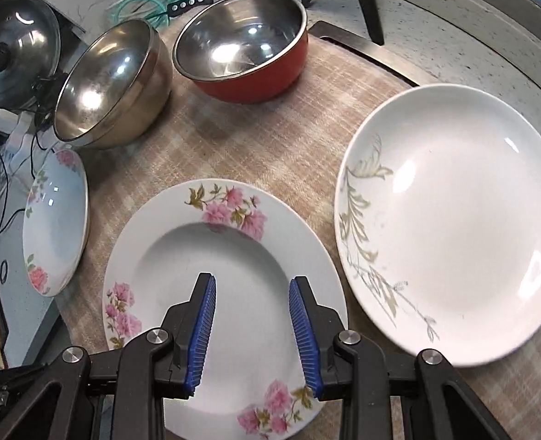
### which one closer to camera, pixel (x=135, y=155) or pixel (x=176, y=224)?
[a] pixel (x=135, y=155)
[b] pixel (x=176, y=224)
b

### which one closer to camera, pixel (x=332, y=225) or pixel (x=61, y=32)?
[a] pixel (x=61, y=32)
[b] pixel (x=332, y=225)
b

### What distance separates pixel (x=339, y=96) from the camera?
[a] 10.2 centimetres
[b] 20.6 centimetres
b

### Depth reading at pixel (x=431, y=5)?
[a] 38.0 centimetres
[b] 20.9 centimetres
b

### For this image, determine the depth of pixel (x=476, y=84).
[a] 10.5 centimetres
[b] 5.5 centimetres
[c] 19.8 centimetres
c

